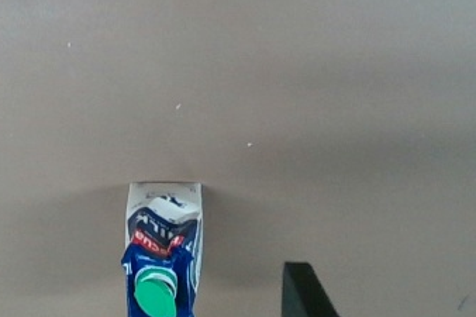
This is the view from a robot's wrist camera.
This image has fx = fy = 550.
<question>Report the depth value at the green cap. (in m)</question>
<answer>Roughly 0.389m from the viewpoint.</answer>
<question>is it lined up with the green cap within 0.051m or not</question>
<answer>No</answer>
